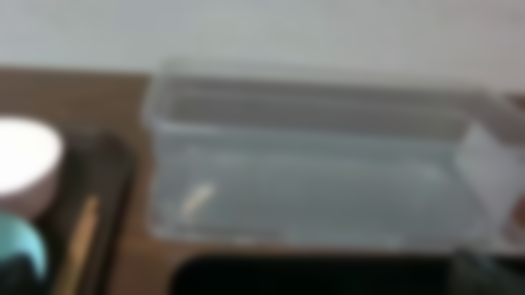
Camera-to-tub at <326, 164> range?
31.3 cm
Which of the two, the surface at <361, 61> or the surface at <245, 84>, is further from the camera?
the surface at <361, 61>
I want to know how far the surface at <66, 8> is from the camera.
52.5 cm
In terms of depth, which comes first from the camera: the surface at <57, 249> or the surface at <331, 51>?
the surface at <57, 249>
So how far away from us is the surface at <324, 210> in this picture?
34.9 cm
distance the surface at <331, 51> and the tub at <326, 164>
32.2 cm
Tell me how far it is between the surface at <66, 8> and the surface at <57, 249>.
36.0 cm
